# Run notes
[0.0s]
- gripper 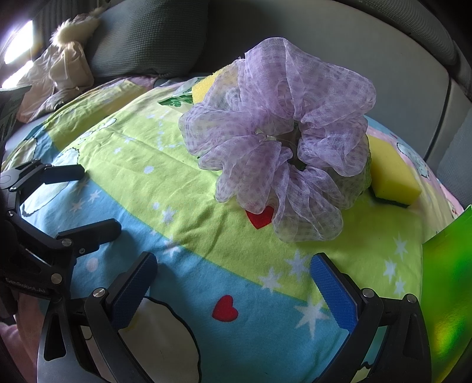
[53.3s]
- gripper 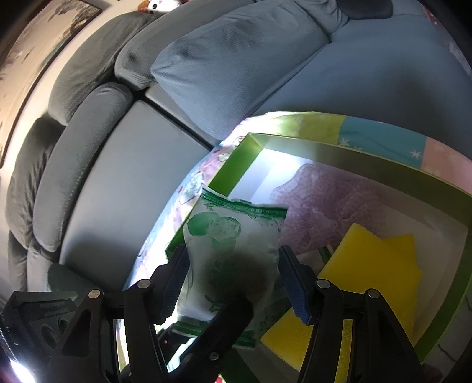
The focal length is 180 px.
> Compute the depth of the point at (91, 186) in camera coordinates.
From the lens, the point at (91, 186) is about 19.9 inches away.
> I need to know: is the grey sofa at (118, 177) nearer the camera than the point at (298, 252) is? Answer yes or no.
No.
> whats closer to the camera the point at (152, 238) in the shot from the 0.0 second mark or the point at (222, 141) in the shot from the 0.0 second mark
The nearer to the camera, of the point at (152, 238) in the shot from the 0.0 second mark and the point at (222, 141) in the shot from the 0.0 second mark, is the point at (222, 141) in the shot from the 0.0 second mark.
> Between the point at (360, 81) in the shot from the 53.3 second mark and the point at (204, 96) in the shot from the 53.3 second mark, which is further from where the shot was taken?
In terms of distance to the camera, between the point at (204, 96) in the shot from the 53.3 second mark and the point at (360, 81) in the shot from the 53.3 second mark the larger belongs to the point at (204, 96) in the shot from the 53.3 second mark.
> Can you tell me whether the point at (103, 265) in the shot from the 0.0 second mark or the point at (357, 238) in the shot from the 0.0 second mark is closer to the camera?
Of the two, the point at (103, 265) in the shot from the 0.0 second mark and the point at (357, 238) in the shot from the 0.0 second mark, the one nearest the camera is the point at (103, 265) in the shot from the 0.0 second mark.
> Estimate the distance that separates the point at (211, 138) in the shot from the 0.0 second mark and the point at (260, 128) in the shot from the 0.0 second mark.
As the crow flies, the point at (211, 138) in the shot from the 0.0 second mark to the point at (260, 128) in the shot from the 0.0 second mark is 1.0 inches.
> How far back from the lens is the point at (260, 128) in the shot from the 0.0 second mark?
The depth of the point at (260, 128) in the shot from the 0.0 second mark is 3.5 inches.
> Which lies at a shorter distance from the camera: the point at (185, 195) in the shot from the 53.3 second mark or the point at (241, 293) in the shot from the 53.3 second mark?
Between the point at (185, 195) in the shot from the 53.3 second mark and the point at (241, 293) in the shot from the 53.3 second mark, the lens is nearest to the point at (241, 293) in the shot from the 53.3 second mark.
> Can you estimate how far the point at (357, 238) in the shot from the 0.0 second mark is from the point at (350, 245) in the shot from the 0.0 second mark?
Measured point to point, the point at (350, 245) in the shot from the 0.0 second mark and the point at (357, 238) in the shot from the 0.0 second mark are 0.5 inches apart.
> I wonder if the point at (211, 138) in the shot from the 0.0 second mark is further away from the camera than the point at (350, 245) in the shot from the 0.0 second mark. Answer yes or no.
No.
